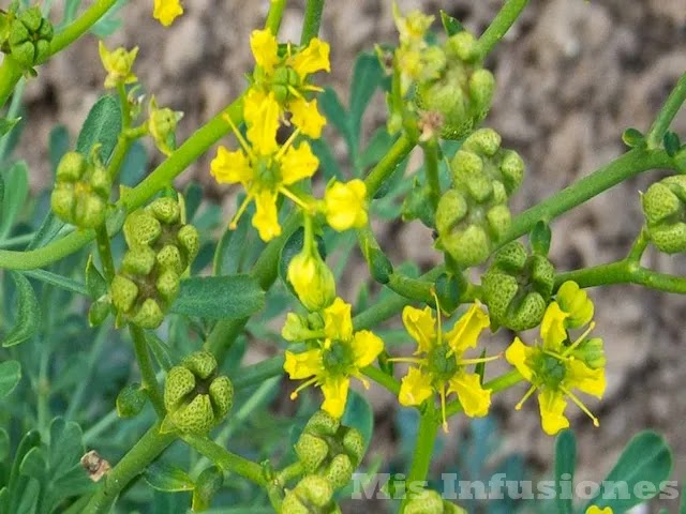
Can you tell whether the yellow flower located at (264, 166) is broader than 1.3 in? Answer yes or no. no
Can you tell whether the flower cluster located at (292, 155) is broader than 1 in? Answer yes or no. no
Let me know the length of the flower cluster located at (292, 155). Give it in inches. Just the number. 1.1
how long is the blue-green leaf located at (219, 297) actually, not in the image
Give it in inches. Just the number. 0.5
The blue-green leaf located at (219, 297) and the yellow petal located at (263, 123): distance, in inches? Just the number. 1.1
